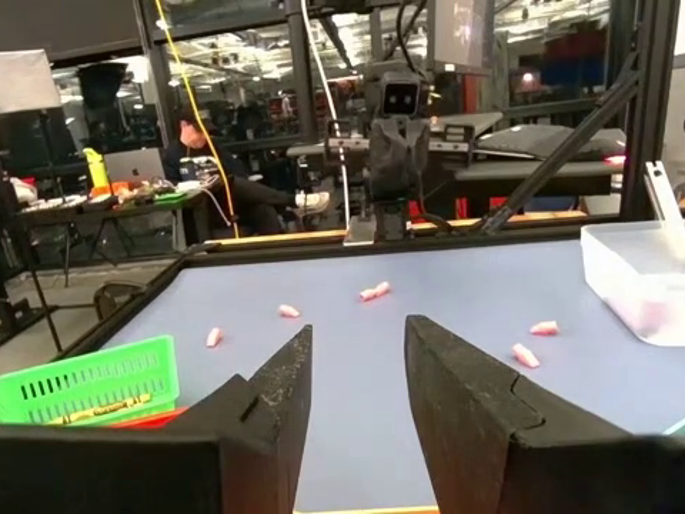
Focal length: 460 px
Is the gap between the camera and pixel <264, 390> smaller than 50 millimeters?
Nope

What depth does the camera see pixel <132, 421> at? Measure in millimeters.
310 millimeters

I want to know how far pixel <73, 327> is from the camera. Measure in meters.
2.655 meters

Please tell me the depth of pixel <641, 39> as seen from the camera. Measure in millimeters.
653 millimeters

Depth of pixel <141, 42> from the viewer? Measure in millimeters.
3353 millimeters

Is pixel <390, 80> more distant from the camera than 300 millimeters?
Yep

